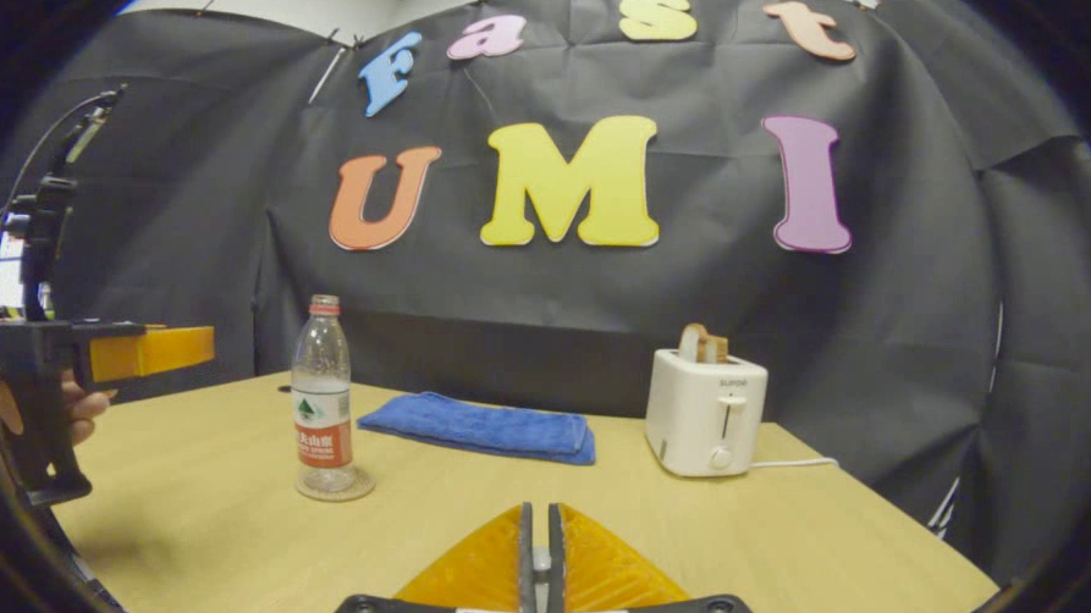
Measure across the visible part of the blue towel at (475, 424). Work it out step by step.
True span ≈ 34.3 cm
Edges: (377, 410), (593, 443)
Apparent span = √((593 − 377)² + (443 − 410)²) = 219 px
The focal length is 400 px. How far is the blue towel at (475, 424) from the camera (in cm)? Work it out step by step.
Depth = focal length × true span / apparent span = 400 × 34.3 / 219 = 62.6 cm
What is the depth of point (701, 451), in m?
0.482
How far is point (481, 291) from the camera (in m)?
0.772
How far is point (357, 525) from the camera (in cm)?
32.2
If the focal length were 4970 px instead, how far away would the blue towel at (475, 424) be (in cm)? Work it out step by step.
Depth = focal length × true span / apparent span = 4970 × 34.3 / 219 = 778.4 cm
